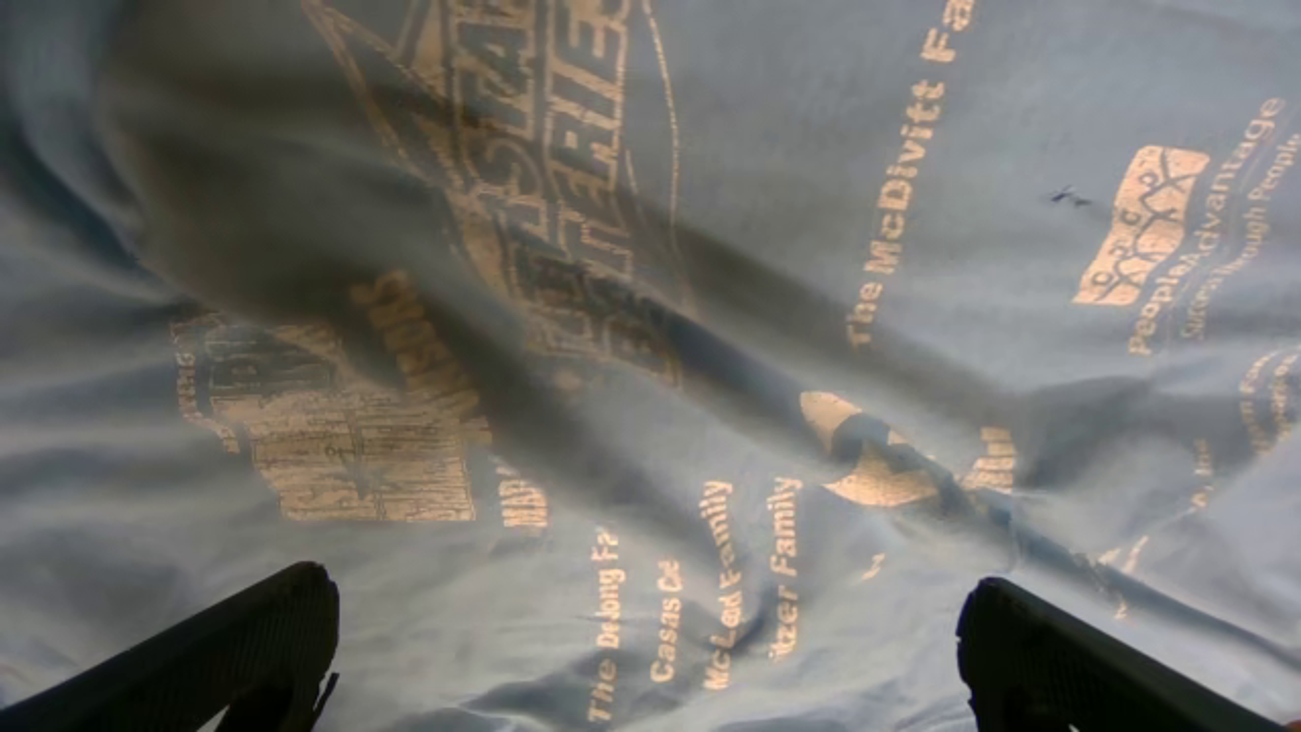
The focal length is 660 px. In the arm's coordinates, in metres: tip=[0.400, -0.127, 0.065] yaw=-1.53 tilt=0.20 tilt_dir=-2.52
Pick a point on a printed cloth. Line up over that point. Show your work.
Printed cloth: at (671, 348)
Spot straight below the gripper: (616, 338)
Gap right in the picture ≈ 0.013 m
Gap up in the picture ≈ -0.004 m
Picture right, in the arm's axes = (cos(yaw), sin(yaw)) = (cos(-1.53), sin(-1.53)) = (0.041, -0.999)
Picture up, in the arm's axes = (-sin(yaw), cos(yaw)) = (0.999, 0.041)
Move = gap right × picture right + gap up × picture up = 0.013 × (0.041, -0.999) + (-0.004) × (0.999, 0.041) = (-0.003, -0.013) m
Goal = tip + move = (0.400, -0.127) + (-0.003, -0.013) = (0.397, -0.140) m
Distance to move = √((-0.003)² + (-0.013)²) = 0.013 m
Lined up to begin with (within 0.02 m)? 0.013 < 0.02, so yes
